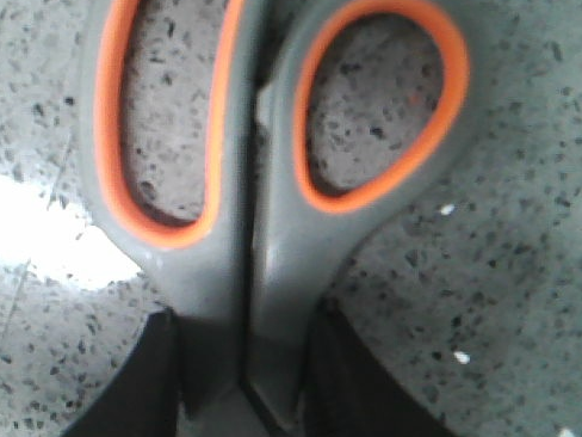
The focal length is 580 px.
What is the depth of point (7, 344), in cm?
12.8
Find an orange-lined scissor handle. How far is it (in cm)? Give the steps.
Position in the image: (141, 226)
Endpoints: (97, 71), (229, 90)
Size in pixels = sqrt((229 - 97)**2 + (90 - 71)**2) = 133 px
Real size ~ 2.7 cm
Distance = focal length * real size / size in pixels = 580 * 2.7 / 133 = 11.8 cm
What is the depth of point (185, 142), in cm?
12.3
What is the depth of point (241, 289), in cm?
11.8
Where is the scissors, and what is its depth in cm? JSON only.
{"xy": [245, 342], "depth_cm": 11.9}
